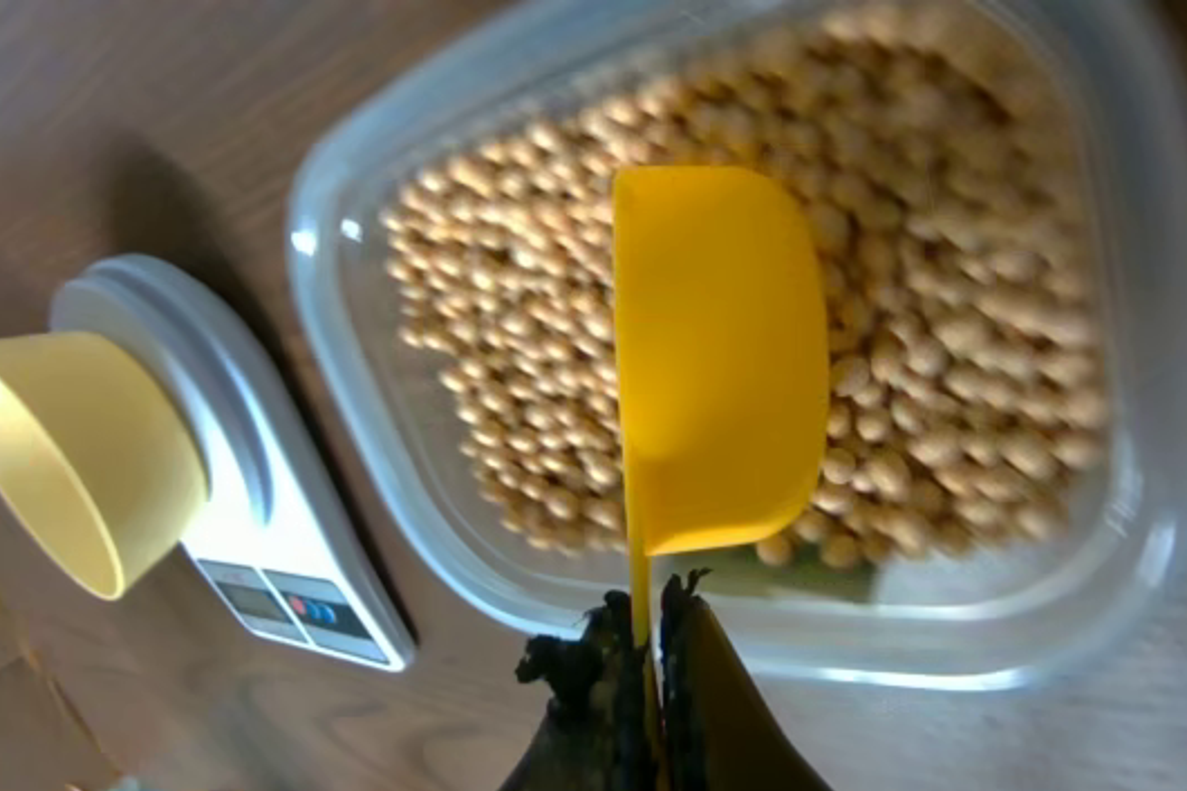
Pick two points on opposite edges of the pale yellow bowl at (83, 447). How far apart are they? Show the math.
Actual size ~ 10.0 cm
Opposite edges: (13, 339), (160, 559)
Size in pixels = sqrt((160 - 13)**2 + (559 - 339)**2) = 265 px
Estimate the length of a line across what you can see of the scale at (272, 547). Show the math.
Actual size ~ 22.0 cm
Opposite edges: (109, 260), (353, 663)
Size in pixels = sqrt((353 - 109)**2 + (663 - 260)**2) = 471 px
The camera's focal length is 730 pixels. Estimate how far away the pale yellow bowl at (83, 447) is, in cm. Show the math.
Depth = focal length * actual size / size in pixels = 730 * 10.0 / 265 = 27.5 cm
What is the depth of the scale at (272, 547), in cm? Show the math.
Depth = focal length * actual size / size in pixels = 730 * 22.0 / 471 = 34.1 cm
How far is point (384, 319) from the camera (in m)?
0.168
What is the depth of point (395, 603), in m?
0.354
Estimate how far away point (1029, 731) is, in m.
0.197
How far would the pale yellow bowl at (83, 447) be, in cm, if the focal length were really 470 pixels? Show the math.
Depth = focal length * actual size / size in pixels = 470 * 10.0 / 265 = 17.7 cm
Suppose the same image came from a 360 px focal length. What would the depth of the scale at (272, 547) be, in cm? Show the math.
Depth = focal length * actual size / size in pixels = 360 * 22.0 / 471 = 16.8 cm
